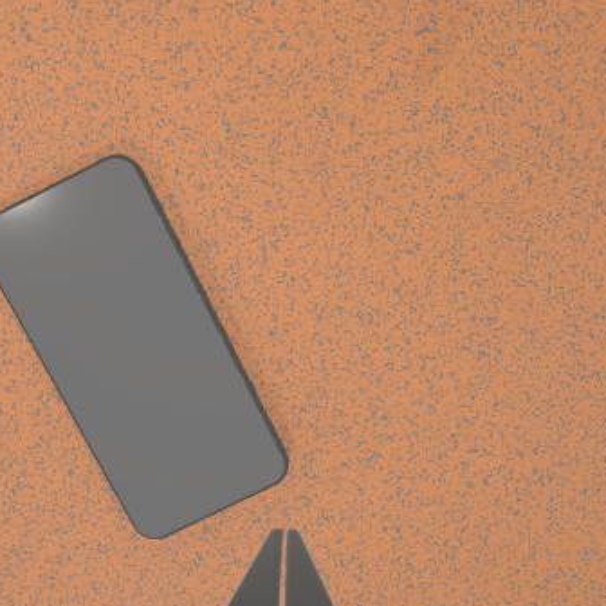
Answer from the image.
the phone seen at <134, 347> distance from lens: 0.234 metres.
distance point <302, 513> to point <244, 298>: 0.101 metres.
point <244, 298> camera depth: 0.242 metres.
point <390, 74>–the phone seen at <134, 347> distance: 0.155 metres.
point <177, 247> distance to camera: 0.232 metres.
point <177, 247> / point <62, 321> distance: 0.057 metres.
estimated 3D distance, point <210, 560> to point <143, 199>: 0.163 metres.
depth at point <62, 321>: 0.231 metres.
